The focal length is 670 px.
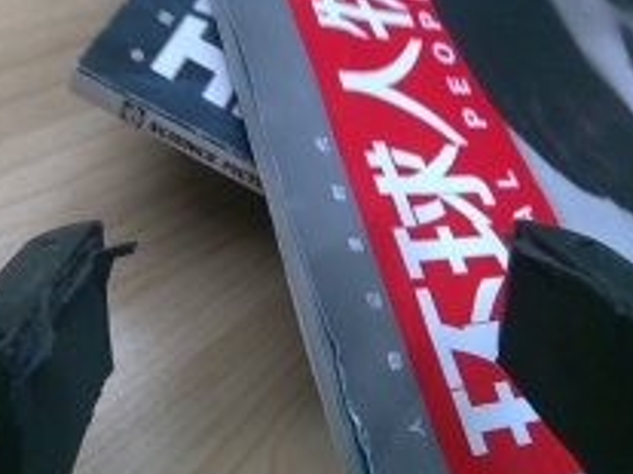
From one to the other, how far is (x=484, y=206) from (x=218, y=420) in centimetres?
7.9

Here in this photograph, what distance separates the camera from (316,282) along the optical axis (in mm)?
117

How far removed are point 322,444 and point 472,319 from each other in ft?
0.207

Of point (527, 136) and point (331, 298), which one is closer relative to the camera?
point (331, 298)

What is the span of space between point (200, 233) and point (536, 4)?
0.115 meters

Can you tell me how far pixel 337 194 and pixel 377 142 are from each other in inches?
0.72

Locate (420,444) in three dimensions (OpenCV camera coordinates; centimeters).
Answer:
(1.6, 3.4, 11.0)

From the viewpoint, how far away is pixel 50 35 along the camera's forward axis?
0.623 ft

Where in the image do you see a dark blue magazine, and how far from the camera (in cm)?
(191, 62), 13.6 cm

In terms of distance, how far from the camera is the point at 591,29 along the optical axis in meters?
0.201

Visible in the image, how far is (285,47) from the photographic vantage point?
14.3 centimetres

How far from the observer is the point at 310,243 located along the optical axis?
12.1 cm

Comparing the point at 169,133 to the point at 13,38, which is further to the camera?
the point at 13,38

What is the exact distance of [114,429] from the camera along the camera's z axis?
5.84 inches

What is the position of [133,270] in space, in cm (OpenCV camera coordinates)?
(-4.8, 0.9, 16.8)

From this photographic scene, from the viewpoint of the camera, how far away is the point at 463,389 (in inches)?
4.47

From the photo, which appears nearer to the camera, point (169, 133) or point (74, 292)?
point (74, 292)

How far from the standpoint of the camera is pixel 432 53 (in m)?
0.164

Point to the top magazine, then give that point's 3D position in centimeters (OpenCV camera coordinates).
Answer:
(570, 93), at (6.5, -3.7, 18.0)
